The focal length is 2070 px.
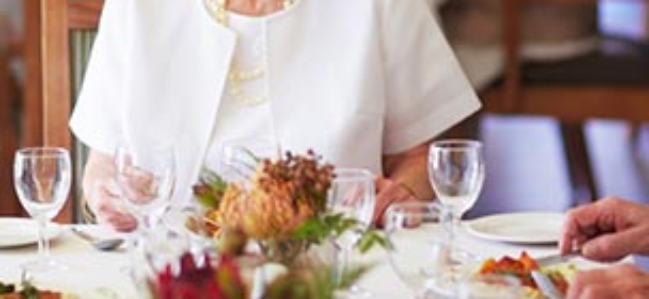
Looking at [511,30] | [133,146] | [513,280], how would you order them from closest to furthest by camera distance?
[513,280] < [133,146] < [511,30]

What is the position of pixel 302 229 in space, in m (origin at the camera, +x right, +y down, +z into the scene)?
(-0.02, 0.09, 2.26)

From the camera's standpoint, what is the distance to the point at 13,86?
5.06 meters

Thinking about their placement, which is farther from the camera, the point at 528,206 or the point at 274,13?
the point at 528,206

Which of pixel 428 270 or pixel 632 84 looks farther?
pixel 632 84

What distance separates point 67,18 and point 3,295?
952mm

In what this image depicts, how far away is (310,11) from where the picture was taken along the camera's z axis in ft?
10.1

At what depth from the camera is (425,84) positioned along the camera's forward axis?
3.10 metres

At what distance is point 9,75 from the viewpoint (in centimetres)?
496

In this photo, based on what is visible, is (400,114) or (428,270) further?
(400,114)

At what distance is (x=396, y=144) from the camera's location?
123 inches

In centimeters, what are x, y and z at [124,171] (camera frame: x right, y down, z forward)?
(-24, 3, 247)

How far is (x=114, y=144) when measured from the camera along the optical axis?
9.95 ft

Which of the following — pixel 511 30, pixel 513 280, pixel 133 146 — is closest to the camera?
pixel 513 280

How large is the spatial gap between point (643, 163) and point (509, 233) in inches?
152

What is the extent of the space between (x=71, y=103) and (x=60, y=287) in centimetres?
79

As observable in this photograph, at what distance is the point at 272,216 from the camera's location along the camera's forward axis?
2282 millimetres

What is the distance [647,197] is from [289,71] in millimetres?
3081

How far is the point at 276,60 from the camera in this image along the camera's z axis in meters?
3.06

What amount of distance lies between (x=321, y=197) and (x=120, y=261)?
42 cm

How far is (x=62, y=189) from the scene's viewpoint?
255cm

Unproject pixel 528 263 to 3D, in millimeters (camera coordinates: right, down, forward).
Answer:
(245, 137, 2526)

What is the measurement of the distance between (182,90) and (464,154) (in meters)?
0.68
